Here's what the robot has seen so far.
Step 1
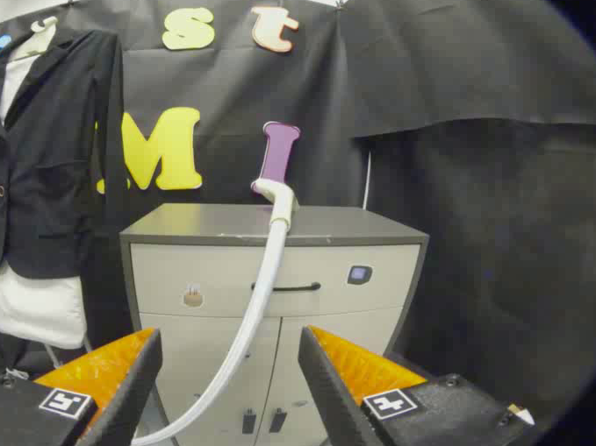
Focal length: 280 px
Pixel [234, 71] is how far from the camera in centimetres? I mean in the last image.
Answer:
82.5 centimetres.
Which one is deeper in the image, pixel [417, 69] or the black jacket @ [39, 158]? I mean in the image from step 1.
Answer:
Pixel [417, 69].
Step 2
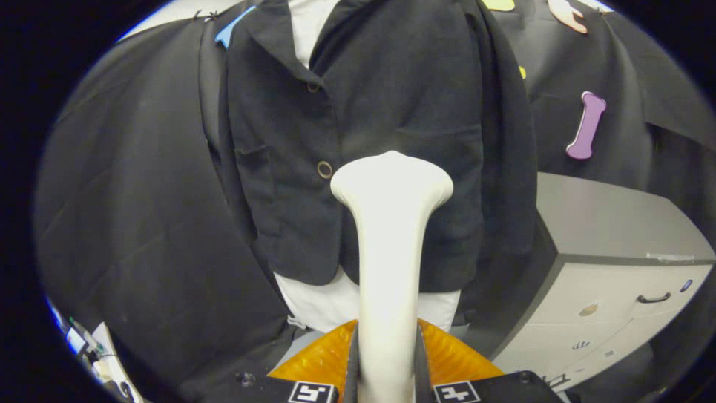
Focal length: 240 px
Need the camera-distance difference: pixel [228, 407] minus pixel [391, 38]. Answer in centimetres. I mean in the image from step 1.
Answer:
-11.1 centimetres.
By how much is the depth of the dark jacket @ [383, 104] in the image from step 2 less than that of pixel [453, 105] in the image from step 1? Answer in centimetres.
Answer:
29.2 centimetres.
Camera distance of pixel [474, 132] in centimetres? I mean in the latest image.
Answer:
22.5 centimetres.
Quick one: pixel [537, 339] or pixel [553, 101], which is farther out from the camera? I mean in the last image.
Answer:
Pixel [553, 101].
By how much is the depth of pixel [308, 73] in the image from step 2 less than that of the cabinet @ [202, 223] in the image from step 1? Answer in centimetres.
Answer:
22.8 centimetres.
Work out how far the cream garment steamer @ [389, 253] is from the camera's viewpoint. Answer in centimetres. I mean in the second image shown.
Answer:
12.8 centimetres.
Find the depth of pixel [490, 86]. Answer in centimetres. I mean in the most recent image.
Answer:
22.1 centimetres.
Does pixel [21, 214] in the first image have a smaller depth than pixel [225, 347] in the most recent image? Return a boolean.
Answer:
True
